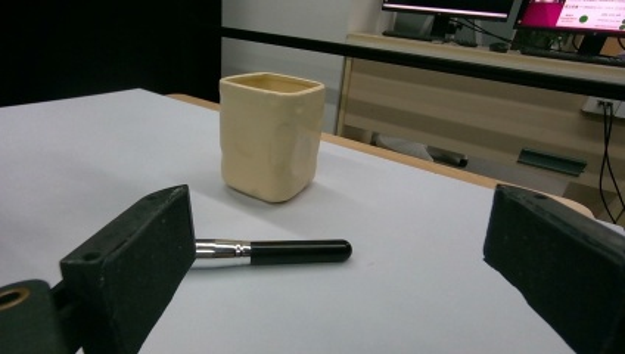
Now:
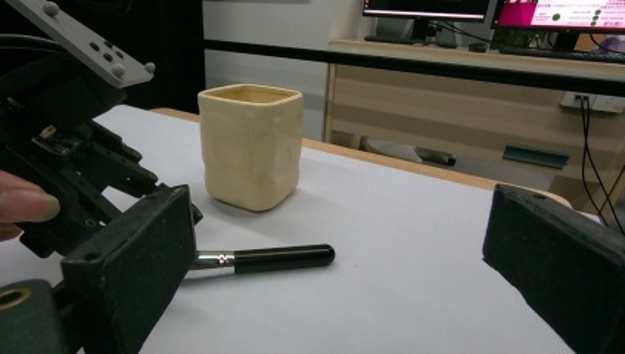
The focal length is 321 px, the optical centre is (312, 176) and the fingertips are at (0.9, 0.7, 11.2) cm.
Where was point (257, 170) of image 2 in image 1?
[275, 161]
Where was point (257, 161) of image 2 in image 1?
[276, 152]
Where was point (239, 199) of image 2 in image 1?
[255, 189]
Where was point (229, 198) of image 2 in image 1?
[245, 187]
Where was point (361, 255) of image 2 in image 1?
[376, 252]
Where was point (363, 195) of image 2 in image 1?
[379, 192]
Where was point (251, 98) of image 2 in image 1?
[272, 87]
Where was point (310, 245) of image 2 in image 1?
[327, 240]
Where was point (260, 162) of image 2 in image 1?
[278, 153]
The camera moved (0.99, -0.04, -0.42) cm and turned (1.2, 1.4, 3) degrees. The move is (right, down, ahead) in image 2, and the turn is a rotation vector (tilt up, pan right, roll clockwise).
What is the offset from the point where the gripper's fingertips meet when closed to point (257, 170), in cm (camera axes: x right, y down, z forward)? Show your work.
Match in image 1: (275, 161)
Lens distortion: small
Without the rotation = (275, 161) rotated by (-1.2, -1.4, -3) degrees = (266, 170)
Shift in x = 266 − 257 = 9 px, too small to triangulate
Estimated depth ≈ 29.1 cm
Right of the camera = (x − centre x) × depth / focal length = (257 − 312) × 29.1 / 321 = -5.0 cm
Down from the camera = (y − centre y) × depth / focal length = (170 − 176) × 29.1 / 321 = -0.5 cm
From the fingertips = (right, down, depth) − fingertips = (-5.0, -0.5, 29.1) − (0.9, 0.7, 11.2) = (-5.9, -1.2, 17.9) cm
Between the fingers? no
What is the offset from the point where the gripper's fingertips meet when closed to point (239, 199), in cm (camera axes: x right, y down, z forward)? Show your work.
Match in image 1: (255, 189)
Lens distortion: small
Without the rotation = (255, 189) rotated by (-1.2, -1.4, -3) degrees = (248, 199)
Shift in x = 248 − 239 = 9 px, too small to triangulate
Estimated depth ≈ 31.3 cm
Right of the camera = (x − centre x) × depth / focal length = (239 − 312) × 31.3 / 321 = -7.1 cm
Down from the camera = (y − centre y) × depth / focal length = (199 − 176) × 31.3 / 321 = 2.2 cm
From the fingertips = (right, down, depth) − fingertips = (-7.1, 2.2, 31.3) − (0.9, 0.7, 11.2) = (-8.0, 1.5, 20.1) cm
Between the fingers? no
